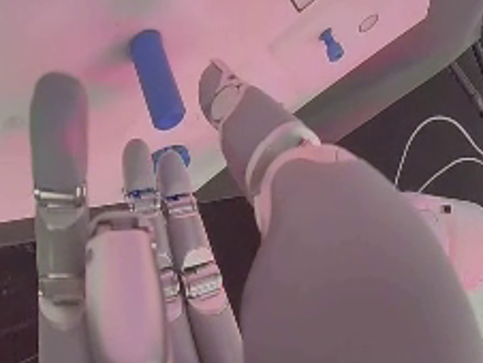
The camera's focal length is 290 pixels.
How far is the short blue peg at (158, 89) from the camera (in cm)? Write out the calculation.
Actual size ≈ 4.5 cm
Endpoints: (140, 33), (171, 126)
Size in pixels = √((171 - 140)² + (126 - 33)²) = 98 px
Depth = focal length · actual size / size in pixels = 290 · 4.5 / 98 = 13.3 cm
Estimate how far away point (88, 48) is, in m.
0.121
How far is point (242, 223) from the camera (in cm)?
104.4
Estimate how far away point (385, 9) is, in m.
0.228
